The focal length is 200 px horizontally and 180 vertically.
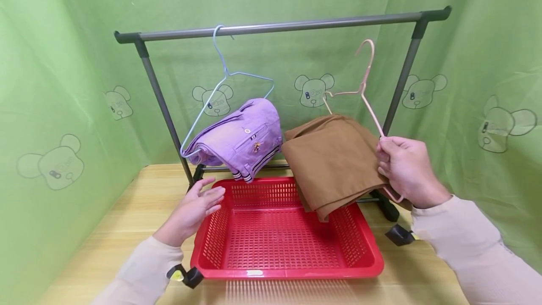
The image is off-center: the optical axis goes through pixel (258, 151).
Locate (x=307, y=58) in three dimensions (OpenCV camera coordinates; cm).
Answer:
(14.2, -29.8, 59.1)

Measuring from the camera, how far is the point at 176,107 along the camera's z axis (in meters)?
0.65

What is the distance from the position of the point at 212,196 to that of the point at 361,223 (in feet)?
1.01

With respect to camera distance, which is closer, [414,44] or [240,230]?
[414,44]

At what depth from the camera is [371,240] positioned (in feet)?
1.28

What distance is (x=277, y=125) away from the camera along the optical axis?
1.914 ft

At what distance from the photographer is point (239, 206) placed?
0.59 meters

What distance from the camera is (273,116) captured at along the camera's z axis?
1.900ft

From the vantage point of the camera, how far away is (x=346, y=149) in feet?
1.41

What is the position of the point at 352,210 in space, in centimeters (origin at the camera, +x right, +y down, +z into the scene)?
(20.9, 14.6, 45.5)

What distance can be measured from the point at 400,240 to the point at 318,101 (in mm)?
490

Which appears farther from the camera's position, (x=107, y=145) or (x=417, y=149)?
(x=107, y=145)

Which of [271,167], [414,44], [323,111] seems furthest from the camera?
[271,167]

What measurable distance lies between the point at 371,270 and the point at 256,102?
481 millimetres

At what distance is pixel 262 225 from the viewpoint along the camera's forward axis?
0.55 m

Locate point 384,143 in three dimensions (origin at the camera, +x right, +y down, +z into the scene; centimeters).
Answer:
(19.8, -1.4, 32.1)

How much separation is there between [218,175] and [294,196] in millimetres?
286

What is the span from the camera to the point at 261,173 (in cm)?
73.3

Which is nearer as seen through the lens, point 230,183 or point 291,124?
point 230,183

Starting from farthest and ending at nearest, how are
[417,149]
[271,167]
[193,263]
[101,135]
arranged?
[271,167] → [101,135] → [193,263] → [417,149]

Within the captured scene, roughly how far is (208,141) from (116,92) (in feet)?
1.35

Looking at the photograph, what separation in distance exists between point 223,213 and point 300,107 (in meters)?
0.43

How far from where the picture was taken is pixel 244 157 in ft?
1.57
